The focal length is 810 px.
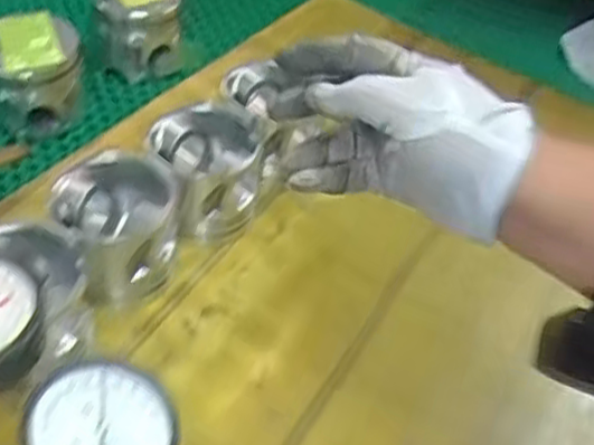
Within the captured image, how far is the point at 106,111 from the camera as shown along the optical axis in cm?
79.6

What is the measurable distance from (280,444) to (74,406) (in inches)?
10.77

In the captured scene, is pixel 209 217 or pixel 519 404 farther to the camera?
pixel 209 217

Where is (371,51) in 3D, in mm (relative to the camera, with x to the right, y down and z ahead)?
(39, -88, 423)

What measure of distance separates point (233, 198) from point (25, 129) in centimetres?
23.6

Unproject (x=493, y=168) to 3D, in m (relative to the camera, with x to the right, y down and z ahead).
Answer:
(0.088, -0.024, 0.369)

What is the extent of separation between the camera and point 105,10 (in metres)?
0.81

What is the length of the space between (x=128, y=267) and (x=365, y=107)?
10.29 inches

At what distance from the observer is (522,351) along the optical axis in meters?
0.62

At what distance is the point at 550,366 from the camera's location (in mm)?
383

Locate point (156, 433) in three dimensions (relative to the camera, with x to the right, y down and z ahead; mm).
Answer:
(-50, 75, 289)

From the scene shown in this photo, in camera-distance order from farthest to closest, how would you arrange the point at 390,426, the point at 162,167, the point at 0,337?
the point at 162,167 → the point at 390,426 → the point at 0,337

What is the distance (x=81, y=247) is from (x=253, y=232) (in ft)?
0.55

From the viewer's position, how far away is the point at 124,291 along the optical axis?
59.2cm

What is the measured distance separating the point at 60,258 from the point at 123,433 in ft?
0.99

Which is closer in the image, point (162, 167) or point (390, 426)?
point (390, 426)

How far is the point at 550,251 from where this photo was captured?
388 millimetres

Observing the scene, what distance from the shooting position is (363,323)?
23.62 inches

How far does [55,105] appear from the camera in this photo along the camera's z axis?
29.38 inches

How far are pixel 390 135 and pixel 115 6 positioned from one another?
0.51 m

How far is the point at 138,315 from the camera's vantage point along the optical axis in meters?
0.60

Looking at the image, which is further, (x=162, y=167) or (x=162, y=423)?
(x=162, y=167)

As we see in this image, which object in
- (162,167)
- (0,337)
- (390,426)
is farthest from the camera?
(162,167)
